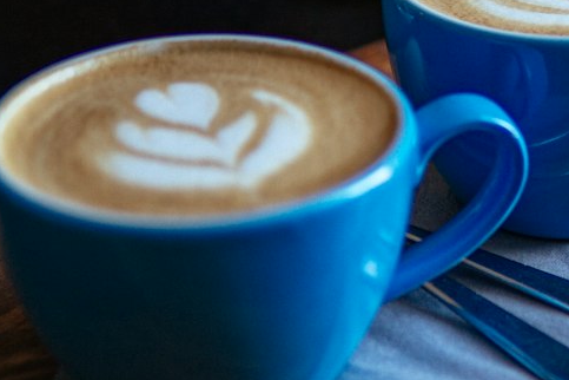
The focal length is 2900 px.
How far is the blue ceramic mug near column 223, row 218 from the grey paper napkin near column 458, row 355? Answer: Roughly 9.3 cm.
